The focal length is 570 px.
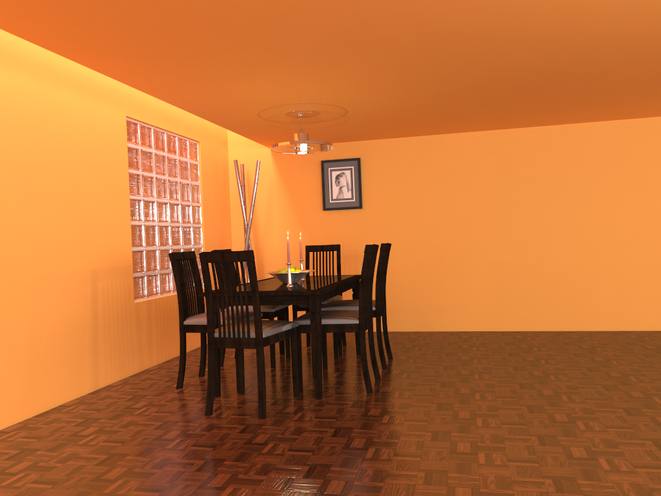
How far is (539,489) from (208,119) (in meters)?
3.13

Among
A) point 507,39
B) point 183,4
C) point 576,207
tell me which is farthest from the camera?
point 576,207

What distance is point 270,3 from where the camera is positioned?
2.12m

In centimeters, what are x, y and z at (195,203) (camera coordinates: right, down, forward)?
(-113, -37, 478)

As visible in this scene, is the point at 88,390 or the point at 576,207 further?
the point at 576,207

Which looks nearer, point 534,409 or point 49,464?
point 49,464

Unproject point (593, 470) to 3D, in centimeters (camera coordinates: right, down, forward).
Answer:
(91, 77, 198)

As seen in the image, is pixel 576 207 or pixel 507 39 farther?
pixel 576 207

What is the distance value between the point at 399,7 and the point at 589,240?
325 cm

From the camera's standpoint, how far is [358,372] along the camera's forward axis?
359 centimetres

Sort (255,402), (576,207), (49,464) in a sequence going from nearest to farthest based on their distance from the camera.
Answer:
(49,464) → (255,402) → (576,207)

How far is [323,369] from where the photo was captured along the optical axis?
12.1 ft

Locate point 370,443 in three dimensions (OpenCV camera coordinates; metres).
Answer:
(0.16, 0.79, 2.33)

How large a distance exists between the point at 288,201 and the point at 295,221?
7.6 inches

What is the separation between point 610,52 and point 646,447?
1881mm

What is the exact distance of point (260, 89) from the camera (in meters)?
3.29

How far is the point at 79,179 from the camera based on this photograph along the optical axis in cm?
332

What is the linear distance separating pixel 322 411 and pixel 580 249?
2.97 meters

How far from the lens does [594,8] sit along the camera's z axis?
229 cm

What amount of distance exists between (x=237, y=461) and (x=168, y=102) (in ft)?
7.34

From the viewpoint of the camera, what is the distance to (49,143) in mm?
3093

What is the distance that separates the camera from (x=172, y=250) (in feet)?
14.3

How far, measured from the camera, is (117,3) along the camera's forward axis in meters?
2.06
